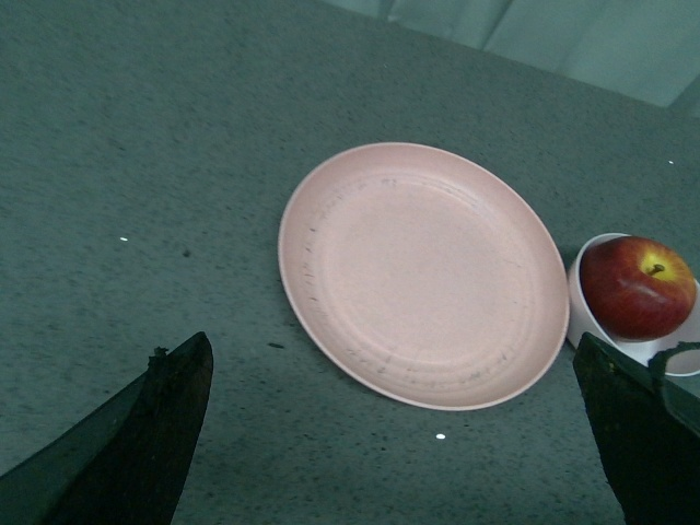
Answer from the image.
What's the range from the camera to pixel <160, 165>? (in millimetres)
351 mm
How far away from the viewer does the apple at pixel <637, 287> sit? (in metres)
0.305 m
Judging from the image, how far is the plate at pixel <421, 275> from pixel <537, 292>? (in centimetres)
9.7 cm
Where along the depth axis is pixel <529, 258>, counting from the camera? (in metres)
0.368 m
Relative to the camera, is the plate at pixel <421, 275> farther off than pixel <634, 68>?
no
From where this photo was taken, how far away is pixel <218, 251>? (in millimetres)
323 mm
